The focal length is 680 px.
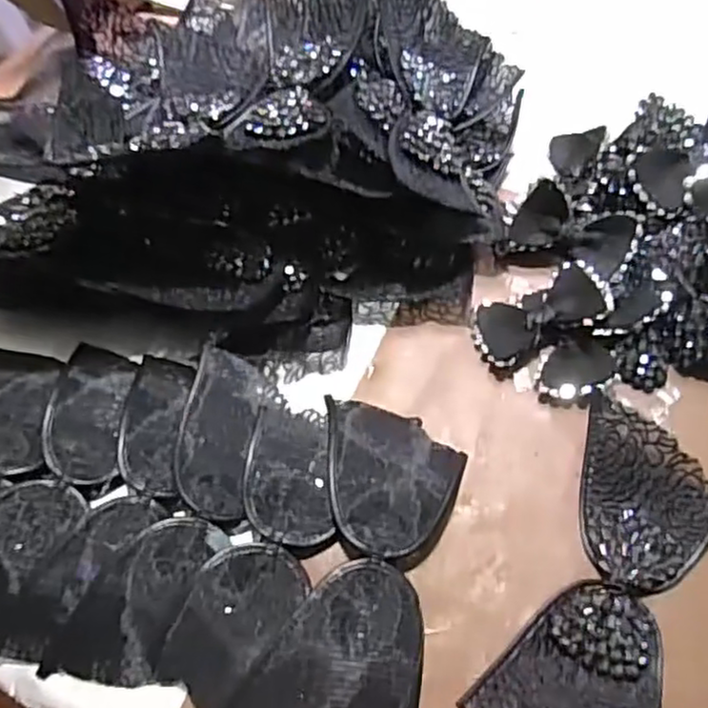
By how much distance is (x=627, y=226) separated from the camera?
1.528 feet

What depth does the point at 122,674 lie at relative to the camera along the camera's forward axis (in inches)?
15.06

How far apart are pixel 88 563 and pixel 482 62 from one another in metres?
0.46

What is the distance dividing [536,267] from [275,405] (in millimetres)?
219

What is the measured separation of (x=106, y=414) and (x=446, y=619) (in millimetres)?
258

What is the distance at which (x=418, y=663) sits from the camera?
0.37 meters

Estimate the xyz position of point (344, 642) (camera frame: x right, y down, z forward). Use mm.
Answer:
(-5, 160, 369)

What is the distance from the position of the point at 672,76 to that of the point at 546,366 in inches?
12.02

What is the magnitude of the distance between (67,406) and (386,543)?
0.757ft

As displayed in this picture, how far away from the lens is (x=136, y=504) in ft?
1.39

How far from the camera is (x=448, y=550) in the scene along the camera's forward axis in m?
0.40

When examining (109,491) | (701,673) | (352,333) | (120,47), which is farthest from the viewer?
(120,47)

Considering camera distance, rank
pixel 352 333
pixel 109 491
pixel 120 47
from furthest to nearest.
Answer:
pixel 120 47, pixel 352 333, pixel 109 491

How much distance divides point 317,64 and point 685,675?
1.510 ft

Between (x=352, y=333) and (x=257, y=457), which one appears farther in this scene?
(x=352, y=333)

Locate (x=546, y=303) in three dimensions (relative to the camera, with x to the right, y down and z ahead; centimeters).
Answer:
(13.3, -3.4, 46.2)

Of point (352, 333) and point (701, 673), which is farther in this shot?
point (352, 333)

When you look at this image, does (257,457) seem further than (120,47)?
No

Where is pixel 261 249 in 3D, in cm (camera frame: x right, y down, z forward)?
(-6.4, -7.3, 49.3)

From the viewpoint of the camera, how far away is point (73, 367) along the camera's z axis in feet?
1.59

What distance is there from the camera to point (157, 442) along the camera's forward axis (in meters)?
0.44

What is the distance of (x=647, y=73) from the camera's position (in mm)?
581

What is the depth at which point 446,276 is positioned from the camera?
1.650 ft
